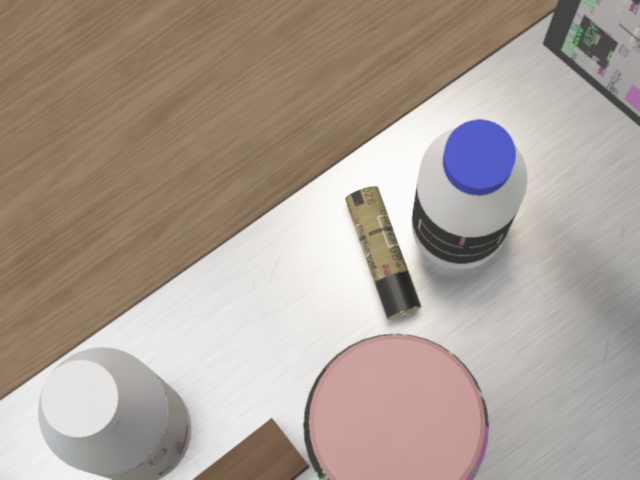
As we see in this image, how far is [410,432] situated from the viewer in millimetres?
629

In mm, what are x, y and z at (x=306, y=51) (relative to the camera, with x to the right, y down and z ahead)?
(-15, -204, 1608)

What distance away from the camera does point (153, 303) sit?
2.440 feet

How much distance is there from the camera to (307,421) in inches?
25.57

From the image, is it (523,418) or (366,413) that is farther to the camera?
(523,418)

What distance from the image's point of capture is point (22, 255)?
61.80 inches

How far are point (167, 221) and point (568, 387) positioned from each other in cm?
89.5

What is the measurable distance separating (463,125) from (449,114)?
140 millimetres

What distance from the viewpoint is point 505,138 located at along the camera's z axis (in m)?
0.620

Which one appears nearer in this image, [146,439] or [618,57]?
[618,57]

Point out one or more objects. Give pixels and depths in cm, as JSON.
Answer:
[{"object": "bottle", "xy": [113, 416], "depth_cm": 57.7}]

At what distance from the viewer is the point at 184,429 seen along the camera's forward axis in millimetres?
701

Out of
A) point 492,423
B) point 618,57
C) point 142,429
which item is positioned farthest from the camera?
point 492,423

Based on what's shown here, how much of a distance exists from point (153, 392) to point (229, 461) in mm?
98

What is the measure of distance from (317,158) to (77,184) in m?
0.258

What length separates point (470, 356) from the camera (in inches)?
28.90

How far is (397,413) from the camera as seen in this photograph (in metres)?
0.631

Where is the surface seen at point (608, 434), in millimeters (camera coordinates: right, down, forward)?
(141, 95, 725)
